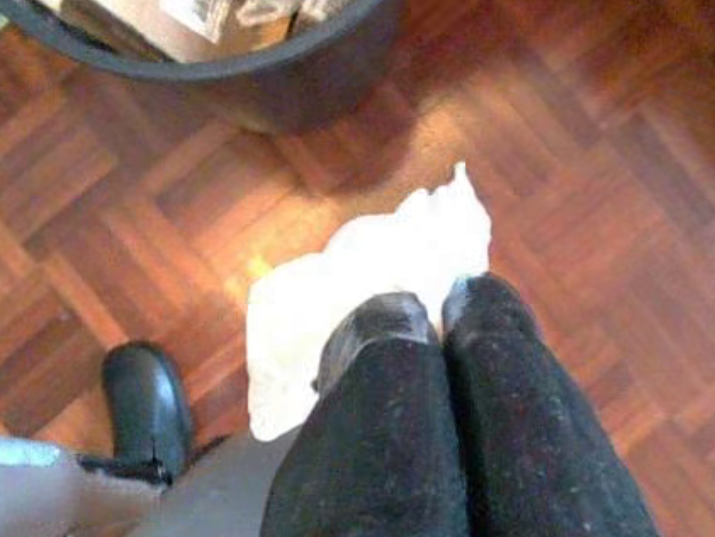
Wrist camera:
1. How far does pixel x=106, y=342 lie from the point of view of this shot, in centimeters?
67.7 centimeters
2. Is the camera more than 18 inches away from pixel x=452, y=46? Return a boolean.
true
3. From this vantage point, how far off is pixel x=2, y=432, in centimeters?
68.8 centimeters
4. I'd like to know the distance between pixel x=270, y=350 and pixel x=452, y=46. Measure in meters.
0.573 meters
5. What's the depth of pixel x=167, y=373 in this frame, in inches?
25.7 inches
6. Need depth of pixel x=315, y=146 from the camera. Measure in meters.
0.650 meters
